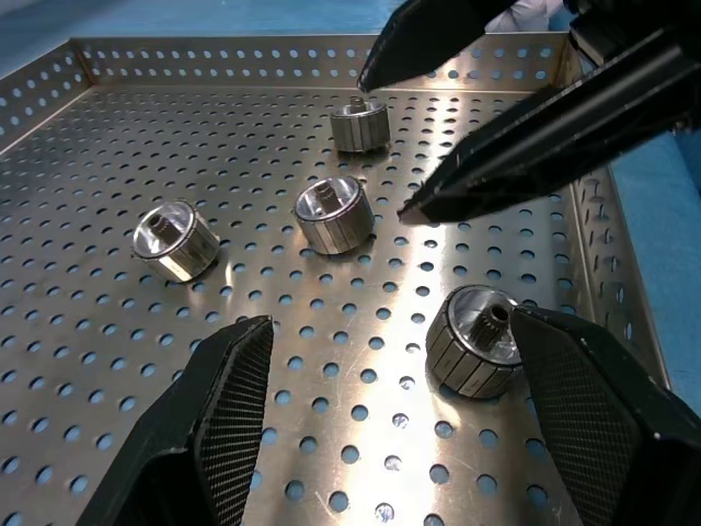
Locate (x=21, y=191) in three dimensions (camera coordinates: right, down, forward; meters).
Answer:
(-0.222, -0.051, 0.286)

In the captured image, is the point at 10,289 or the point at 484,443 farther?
the point at 10,289

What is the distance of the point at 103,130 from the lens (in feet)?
1.086

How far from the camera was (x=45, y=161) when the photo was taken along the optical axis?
0.310 m

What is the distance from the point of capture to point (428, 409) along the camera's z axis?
15.5cm

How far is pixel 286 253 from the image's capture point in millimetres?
216

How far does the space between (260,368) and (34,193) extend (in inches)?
10.82

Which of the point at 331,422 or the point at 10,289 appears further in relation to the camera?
the point at 10,289

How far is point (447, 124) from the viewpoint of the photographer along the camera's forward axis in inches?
11.01

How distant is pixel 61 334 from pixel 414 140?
21.9cm

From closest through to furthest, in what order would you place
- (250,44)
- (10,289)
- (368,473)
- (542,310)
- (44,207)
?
(542,310) < (368,473) < (10,289) < (44,207) < (250,44)

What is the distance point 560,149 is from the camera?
0.296 ft

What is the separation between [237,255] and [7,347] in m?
0.112

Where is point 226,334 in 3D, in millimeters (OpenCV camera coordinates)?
(-26, 14, 91)

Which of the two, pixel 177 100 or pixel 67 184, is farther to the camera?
pixel 177 100

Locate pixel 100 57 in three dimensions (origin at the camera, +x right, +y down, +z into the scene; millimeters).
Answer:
(-225, -188, 381)

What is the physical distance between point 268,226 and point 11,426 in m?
0.139

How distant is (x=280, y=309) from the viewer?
0.193 meters

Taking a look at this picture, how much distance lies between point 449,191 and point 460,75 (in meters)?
0.238

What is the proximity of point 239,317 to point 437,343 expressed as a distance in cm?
8.9

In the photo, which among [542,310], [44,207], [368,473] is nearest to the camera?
[542,310]

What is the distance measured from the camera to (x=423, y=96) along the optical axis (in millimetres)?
309

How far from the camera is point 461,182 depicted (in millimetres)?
103
